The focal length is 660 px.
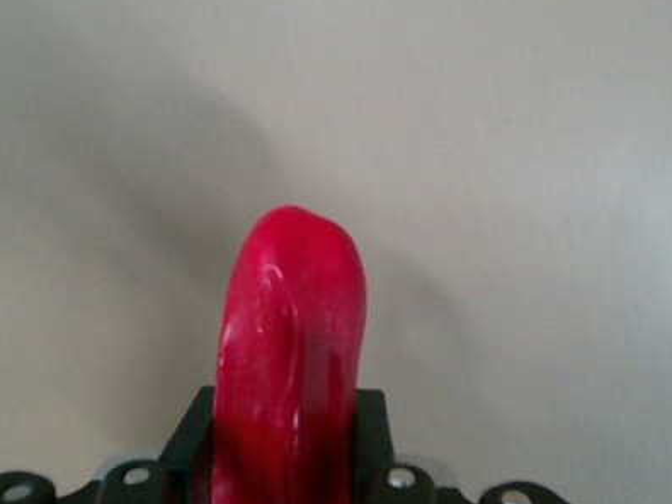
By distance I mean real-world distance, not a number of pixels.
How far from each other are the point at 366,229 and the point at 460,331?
0.153 ft

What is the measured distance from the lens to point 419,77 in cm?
20.2

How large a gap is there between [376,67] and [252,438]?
0.12m

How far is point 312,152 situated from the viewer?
211 millimetres

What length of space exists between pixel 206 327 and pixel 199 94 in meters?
0.08

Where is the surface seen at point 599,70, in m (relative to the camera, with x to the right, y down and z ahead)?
(0.080, -0.055, 0.198)

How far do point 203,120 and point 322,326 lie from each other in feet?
0.35

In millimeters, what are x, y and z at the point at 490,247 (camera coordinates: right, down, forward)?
(50, -2, 215)

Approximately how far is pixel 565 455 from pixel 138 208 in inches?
6.63

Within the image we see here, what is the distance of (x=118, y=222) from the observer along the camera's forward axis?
223mm

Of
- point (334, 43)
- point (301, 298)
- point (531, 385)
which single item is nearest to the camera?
point (301, 298)

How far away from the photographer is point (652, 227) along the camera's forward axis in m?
0.21

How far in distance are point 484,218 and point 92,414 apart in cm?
15.6

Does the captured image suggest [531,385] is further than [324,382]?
Yes

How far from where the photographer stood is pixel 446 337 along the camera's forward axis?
0.736 feet

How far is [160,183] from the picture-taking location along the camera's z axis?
8.58 inches

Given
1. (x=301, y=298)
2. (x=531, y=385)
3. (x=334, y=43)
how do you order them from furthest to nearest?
(x=531, y=385) > (x=334, y=43) > (x=301, y=298)

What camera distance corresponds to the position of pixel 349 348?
5.38 inches

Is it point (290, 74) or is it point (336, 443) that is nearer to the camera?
point (336, 443)

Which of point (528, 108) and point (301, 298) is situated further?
point (528, 108)

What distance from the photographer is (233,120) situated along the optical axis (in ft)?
0.69

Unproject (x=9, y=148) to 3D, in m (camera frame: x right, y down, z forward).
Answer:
(-0.110, -0.035, 0.219)

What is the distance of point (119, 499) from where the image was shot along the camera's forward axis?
11.3cm
